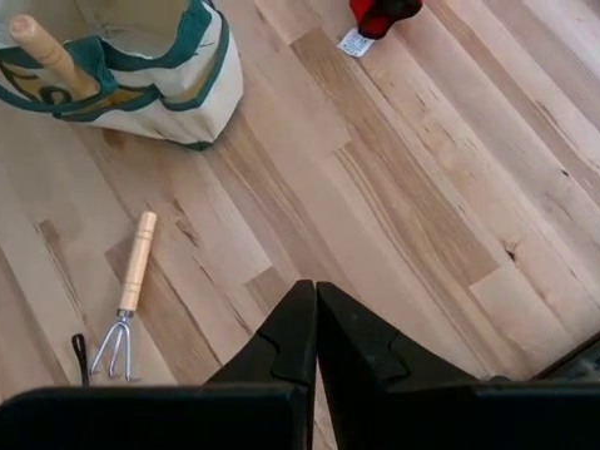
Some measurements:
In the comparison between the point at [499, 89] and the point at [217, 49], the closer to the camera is the point at [217, 49].
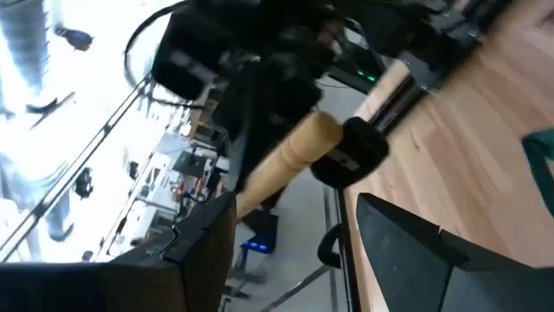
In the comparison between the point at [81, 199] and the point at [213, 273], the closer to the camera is the point at [213, 273].
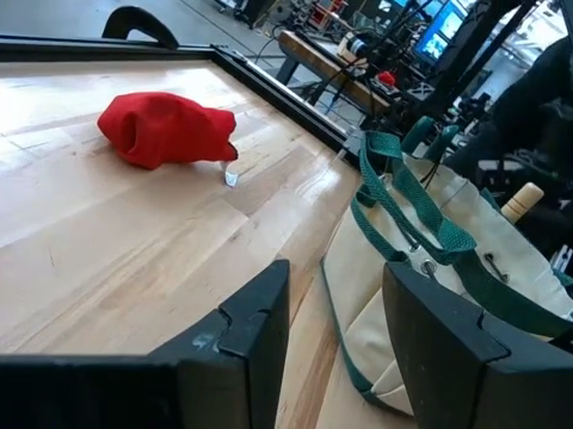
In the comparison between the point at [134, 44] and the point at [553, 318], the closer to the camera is the point at [553, 318].
